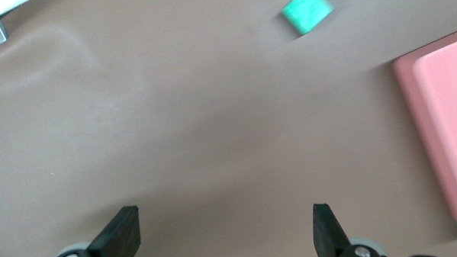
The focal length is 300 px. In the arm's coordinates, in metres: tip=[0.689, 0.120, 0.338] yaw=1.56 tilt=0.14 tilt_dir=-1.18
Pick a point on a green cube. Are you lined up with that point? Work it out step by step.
Green cube: pixel (309, 8)
Where the gripper would land: (264, 101)
Gap right in the picture ≈ 0.066 m
Gap up in the picture ≈ 0.144 m
Picture right, in the arm's axes = (cos(yaw), sin(yaw)) = (cos(1.56), sin(1.56)) = (0.011, 1.000)
Picture up, in the arm's axes = (-sin(yaw), cos(yaw)) = (-1.000, 0.011)
Move = gap right × picture right + gap up × picture up = 0.066 × (0.011, 1.000) + 0.144 × (-1.000, 0.011) = (-0.143, 0.068) m
New position = tip + move = (0.689, 0.120) + (-0.143, 0.068) = (0.546, 0.188) m
Distance to move = √((-0.143)² + 0.068²) = 0.158 m
Lined up (within 0.02 m)? 0.158 ≥ 0.02, so no
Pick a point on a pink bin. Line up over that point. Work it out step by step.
Pink bin: pixel (443, 76)
Where the gripper would land: (264, 101)
Gap right in the picture ≈ 0.280 m
Gap up in the picture ≈ 0.042 m
Picture right, in the arm's axes = (cos(yaw), sin(yaw)) = (cos(1.56), sin(1.56)) = (0.011, 1.000)
Picture up, in the arm's axes = (-sin(yaw), cos(yaw)) = (-1.000, 0.011)
Move = gap right × picture right + gap up × picture up = 0.280 × (0.011, 1.000) + 0.042 × (-1.000, 0.011) = (-0.039, 0.280) m
New position = tip + move = (0.689, 0.120) + (-0.039, 0.280) = (0.650, 0.400) m
Distance to move = √((-0.039)² + 0.280²) = 0.283 m
Lined up already (within 0.02 m)? 0.283 ≥ 0.02, so no
